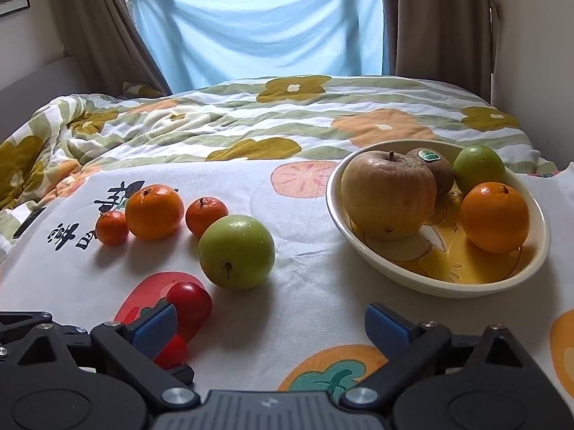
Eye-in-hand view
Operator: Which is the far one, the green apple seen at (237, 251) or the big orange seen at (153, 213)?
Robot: big orange
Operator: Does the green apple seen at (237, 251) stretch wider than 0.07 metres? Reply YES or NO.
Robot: NO
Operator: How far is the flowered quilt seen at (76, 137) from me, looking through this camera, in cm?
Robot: 101.0
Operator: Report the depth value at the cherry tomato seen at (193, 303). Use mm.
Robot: 204
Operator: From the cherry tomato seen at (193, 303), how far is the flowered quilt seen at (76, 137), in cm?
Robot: 113.9
